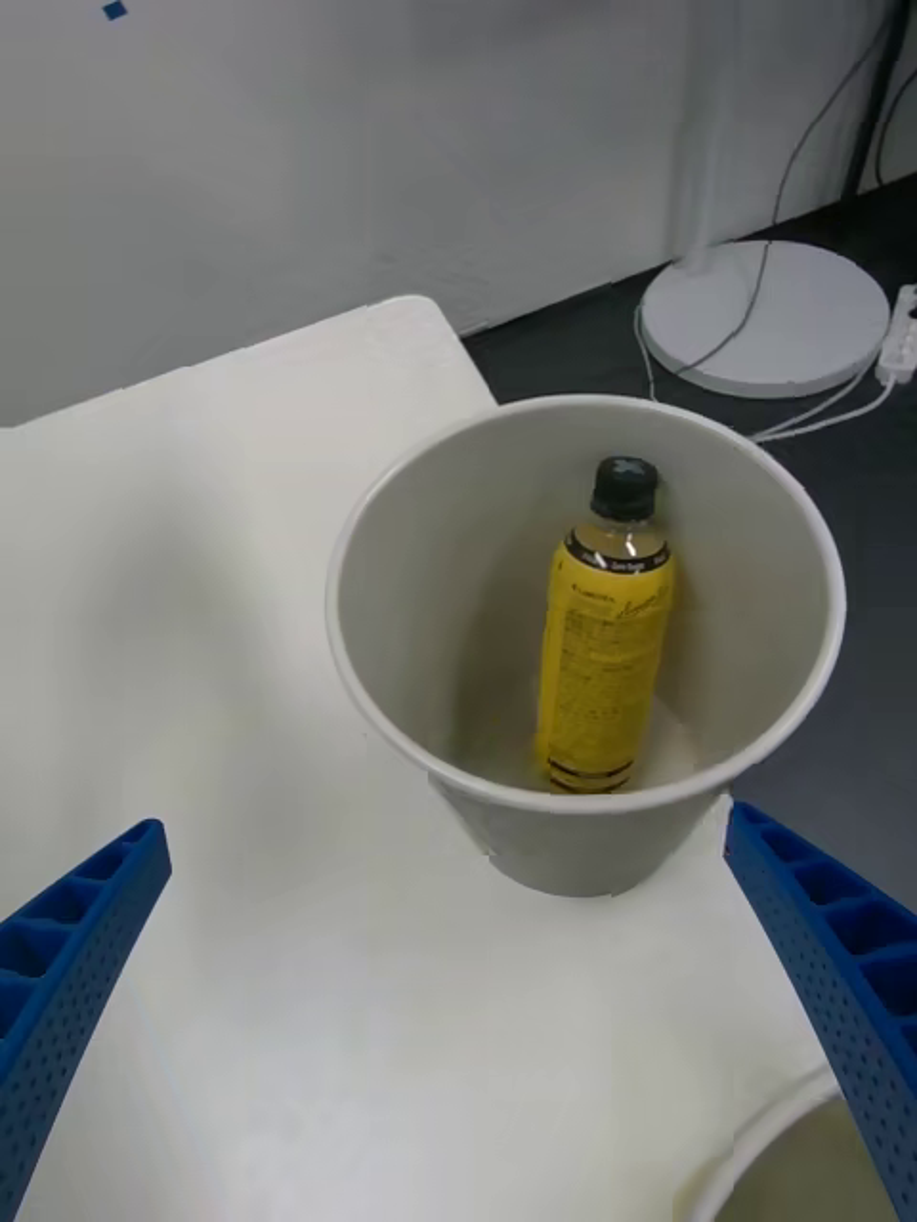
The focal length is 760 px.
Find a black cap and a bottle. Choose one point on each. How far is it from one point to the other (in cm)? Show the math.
Black cap: pixel (621, 489), depth ≈ 35.7 cm
Bottle: pixel (610, 596), depth ≈ 37.1 cm
Difference across the image ≈ 5.1 cm
Depth difference = 37.1 - 35.7 = 1.4 cm
Straight-line distance = √(difference across the image² + depth difference²) = √(5.1² + 1.4²) = 5.3 cm
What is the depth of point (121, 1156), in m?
0.411
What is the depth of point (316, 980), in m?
0.449
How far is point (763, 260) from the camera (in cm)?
187.6
